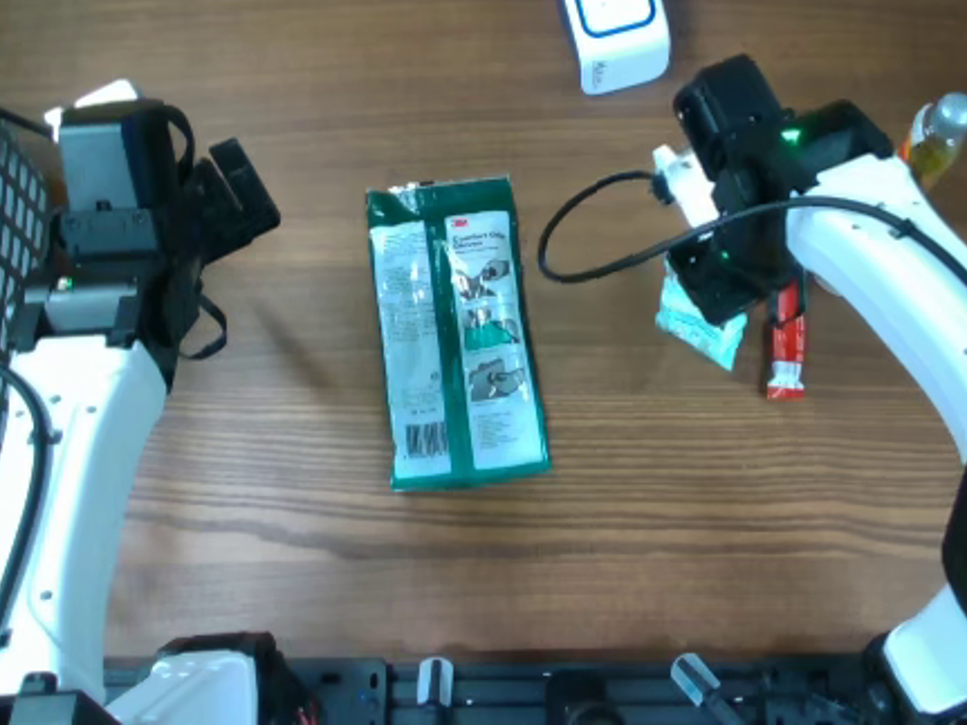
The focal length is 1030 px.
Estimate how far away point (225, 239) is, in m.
0.707
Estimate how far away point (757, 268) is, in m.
0.695
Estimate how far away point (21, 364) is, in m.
0.502
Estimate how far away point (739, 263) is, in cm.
70.3
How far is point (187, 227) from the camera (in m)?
0.652
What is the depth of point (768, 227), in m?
0.602
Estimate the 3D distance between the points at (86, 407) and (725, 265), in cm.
42.9
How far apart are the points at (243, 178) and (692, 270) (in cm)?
32.7
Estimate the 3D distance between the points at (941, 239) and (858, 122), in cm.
9.7
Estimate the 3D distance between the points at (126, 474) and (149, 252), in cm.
13.4
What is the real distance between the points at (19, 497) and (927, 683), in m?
0.533
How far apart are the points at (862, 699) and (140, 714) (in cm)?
47.6
